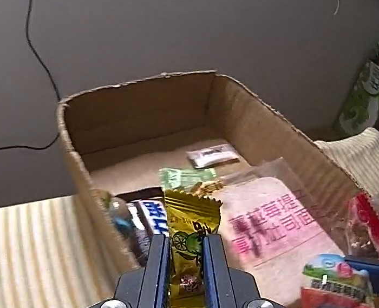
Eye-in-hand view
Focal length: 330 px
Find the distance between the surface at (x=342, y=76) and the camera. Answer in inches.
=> 31.7in
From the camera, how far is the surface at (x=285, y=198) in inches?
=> 9.3in
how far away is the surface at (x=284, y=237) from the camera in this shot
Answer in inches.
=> 8.4in
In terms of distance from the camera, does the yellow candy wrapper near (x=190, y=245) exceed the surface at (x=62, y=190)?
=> no
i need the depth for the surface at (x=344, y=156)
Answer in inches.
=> 14.4in
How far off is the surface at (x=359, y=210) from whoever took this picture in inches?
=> 6.8in
